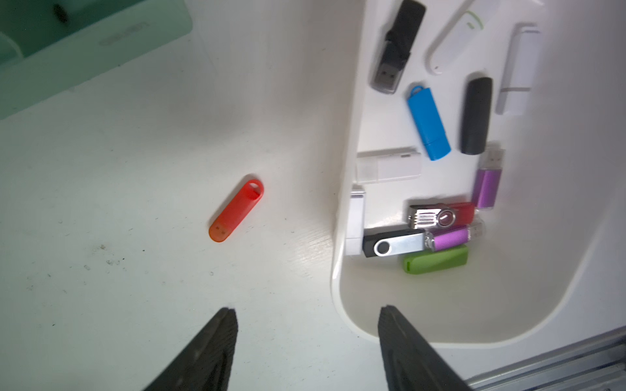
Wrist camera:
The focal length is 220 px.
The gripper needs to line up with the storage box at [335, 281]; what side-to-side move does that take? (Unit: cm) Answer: right by 1.5 cm
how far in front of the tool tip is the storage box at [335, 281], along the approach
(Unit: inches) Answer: ~1.4 in
